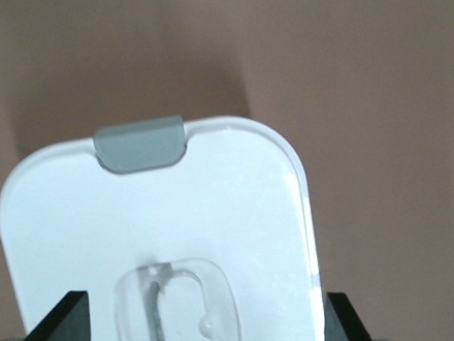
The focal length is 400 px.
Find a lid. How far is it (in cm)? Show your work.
Location: (186, 243)
Edge pixels: (15, 291), (315, 251)
Apparent span = √((315 - 15)² + (291 - 251)²) = 303 px
True span ≈ 23.5 cm
Distance from the camera = focal length × true span / apparent span = 400 × 23.5 / 303 = 31.0 cm
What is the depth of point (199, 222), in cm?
30.7
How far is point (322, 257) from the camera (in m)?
0.481
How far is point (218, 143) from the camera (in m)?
0.291
